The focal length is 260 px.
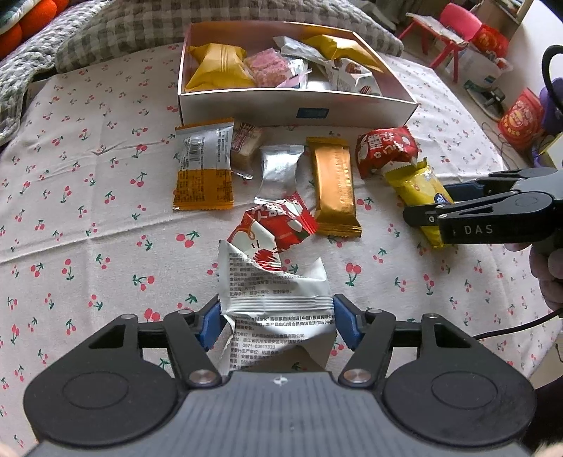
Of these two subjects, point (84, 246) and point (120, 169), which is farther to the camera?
point (120, 169)

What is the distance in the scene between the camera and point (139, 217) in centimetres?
19.0

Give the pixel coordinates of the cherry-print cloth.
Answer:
(88, 217)

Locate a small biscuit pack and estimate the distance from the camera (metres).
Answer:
(246, 143), 0.207 metres

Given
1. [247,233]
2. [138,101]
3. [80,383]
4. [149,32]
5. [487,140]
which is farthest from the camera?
[487,140]

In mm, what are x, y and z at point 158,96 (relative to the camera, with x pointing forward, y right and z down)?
(246, -139, -164)

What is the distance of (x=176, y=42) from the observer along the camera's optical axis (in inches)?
11.63

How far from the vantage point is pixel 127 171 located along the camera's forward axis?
0.670 feet

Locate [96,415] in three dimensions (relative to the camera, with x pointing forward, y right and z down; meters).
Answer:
(0.037, -0.041, 0.039)

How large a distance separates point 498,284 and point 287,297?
0.25 metres

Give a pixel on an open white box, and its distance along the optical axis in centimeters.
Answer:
(299, 109), 22.6 centimeters

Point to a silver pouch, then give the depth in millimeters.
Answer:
(280, 172), 204 millimeters

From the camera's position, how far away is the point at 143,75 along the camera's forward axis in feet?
0.85

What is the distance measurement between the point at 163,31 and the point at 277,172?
0.32 metres

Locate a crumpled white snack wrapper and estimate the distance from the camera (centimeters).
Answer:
(278, 299), 13.4 centimeters

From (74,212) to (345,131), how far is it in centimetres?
27.8

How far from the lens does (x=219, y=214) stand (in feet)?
0.66

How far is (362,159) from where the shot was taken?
0.23 metres

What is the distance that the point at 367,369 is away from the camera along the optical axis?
6.2 centimetres

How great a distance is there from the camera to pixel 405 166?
0.22 meters

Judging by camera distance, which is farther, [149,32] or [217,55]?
[149,32]

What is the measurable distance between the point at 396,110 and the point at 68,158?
0.36 metres
